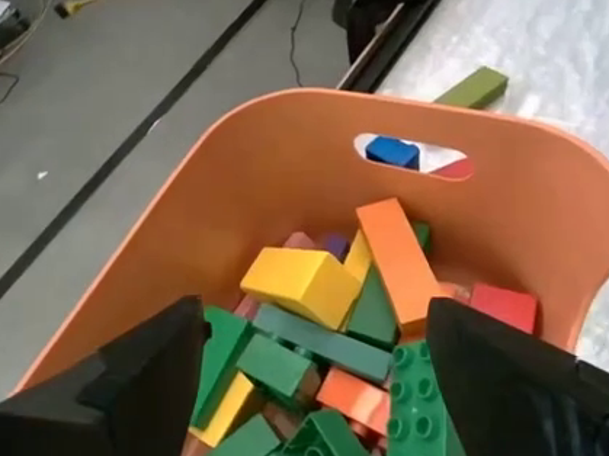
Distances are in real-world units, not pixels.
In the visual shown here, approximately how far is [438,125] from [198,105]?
69.06 inches

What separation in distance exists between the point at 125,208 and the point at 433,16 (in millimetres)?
1384

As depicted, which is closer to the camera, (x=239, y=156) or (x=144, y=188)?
(x=239, y=156)

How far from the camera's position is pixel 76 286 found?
57.25 inches

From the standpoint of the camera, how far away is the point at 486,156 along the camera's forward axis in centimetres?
22.8

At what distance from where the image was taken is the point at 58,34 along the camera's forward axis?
2448 millimetres

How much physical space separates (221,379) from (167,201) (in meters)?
0.10

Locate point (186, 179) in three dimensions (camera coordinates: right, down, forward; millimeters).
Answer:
(-60, -25, 237)

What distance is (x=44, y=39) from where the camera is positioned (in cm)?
244.6

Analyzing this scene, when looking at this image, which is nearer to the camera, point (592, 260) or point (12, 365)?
point (592, 260)

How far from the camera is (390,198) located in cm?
27.3

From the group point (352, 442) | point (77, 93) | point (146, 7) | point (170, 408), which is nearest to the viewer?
point (170, 408)

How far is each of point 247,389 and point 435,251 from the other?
0.13 meters

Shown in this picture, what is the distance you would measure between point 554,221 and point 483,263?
57mm

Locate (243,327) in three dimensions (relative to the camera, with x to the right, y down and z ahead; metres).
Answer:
(-0.033, 0.053, 0.249)

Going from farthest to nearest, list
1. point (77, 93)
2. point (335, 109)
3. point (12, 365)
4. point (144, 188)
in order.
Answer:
point (77, 93)
point (144, 188)
point (12, 365)
point (335, 109)

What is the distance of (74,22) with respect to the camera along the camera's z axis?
8.146 feet

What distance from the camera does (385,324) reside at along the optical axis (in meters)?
0.24

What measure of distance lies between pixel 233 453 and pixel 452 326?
17.4 cm

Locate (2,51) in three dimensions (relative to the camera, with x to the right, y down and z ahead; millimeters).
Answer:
(-1685, -986, 2479)

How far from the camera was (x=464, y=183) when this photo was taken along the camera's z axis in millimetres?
245

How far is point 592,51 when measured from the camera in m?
0.39

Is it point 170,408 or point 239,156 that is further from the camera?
point 239,156
